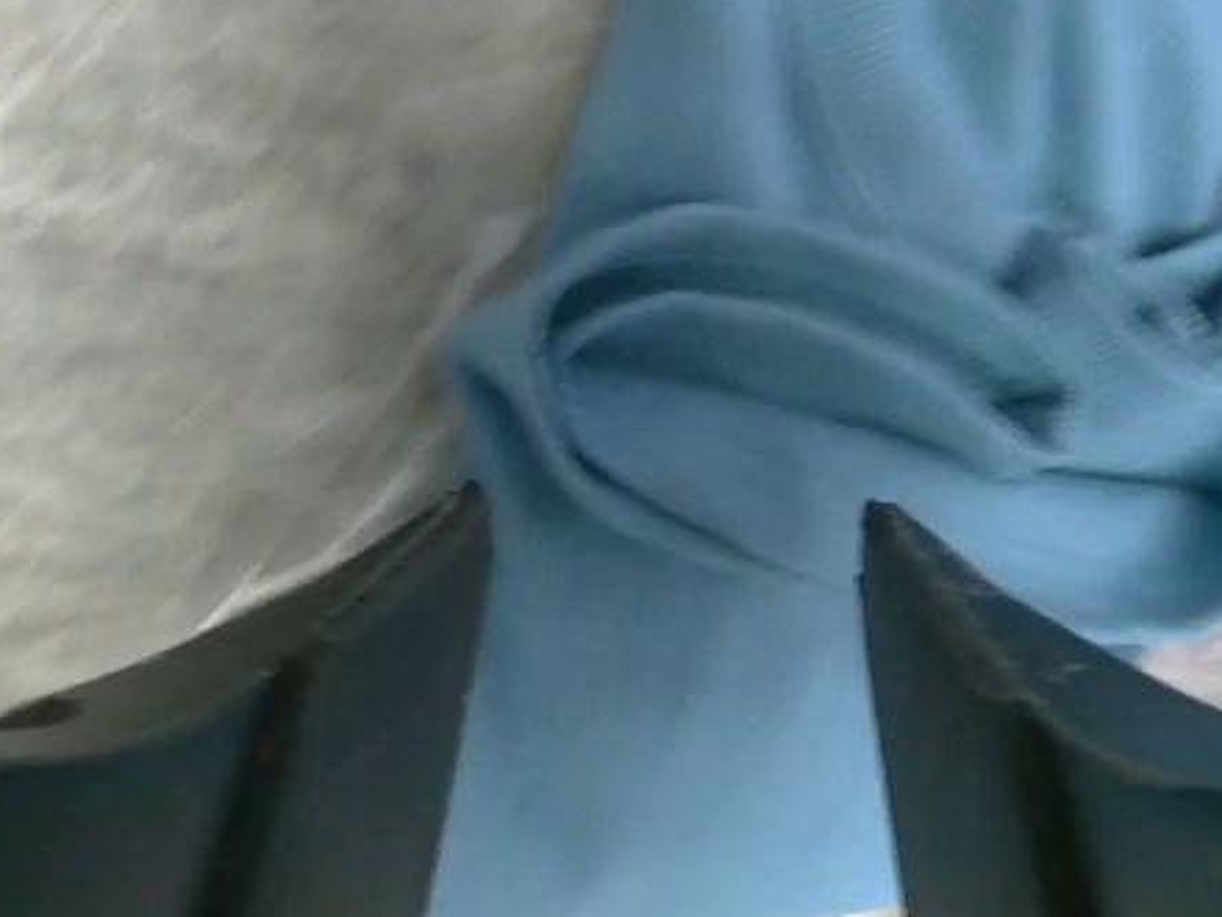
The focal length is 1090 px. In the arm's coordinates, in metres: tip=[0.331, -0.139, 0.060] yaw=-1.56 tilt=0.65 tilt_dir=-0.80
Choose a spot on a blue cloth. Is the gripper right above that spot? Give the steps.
Blue cloth: pixel (1006, 104)
Where the gripper would land: (605, 446)
Gap right in the picture ~ 0.081 m
Gap up in the picture ~ 0.043 m
Picture right, in the arm's axes = (cos(yaw), sin(yaw)) = (cos(-1.56), sin(-1.56)) = (0.011, -1.000)
Picture up, in the arm's axes = (-sin(yaw), cos(yaw)) = (1.000, 0.011)
Move = gap right * picture right + gap up * picture up = 0.081 * (0.011, -1.000) + 0.043 * (1.000, 0.011) = (0.044, -0.081) m
Goal = tip + move = (0.331, -0.139) + (0.044, -0.081) = (0.375, -0.220) m
Length of the move = sqrt(0.044**2 + (-0.081)**2) = 0.092 m
Lined up (within 0.02 m)? 0.092 >= 0.02, so no
